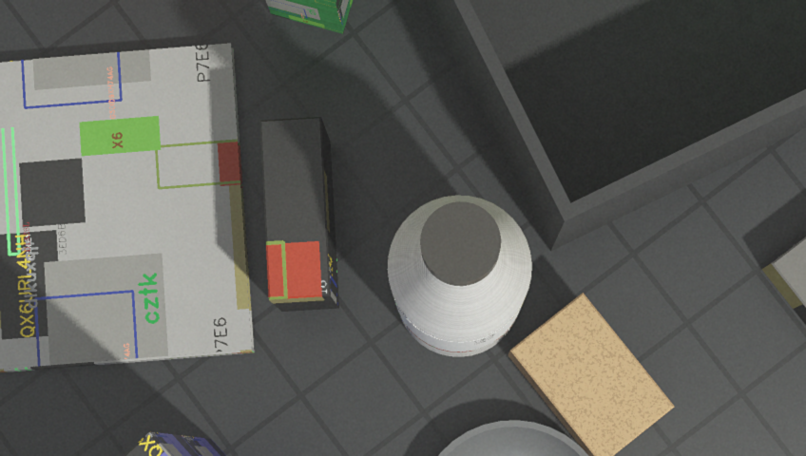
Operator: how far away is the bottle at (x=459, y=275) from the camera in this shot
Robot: 740mm
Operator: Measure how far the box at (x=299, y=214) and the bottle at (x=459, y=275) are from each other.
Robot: 180mm
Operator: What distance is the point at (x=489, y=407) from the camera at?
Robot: 964mm
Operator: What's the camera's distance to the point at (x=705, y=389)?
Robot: 962mm
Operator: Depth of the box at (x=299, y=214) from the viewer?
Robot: 905mm
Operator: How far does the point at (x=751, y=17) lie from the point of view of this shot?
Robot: 980mm
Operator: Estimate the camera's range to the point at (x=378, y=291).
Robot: 972mm
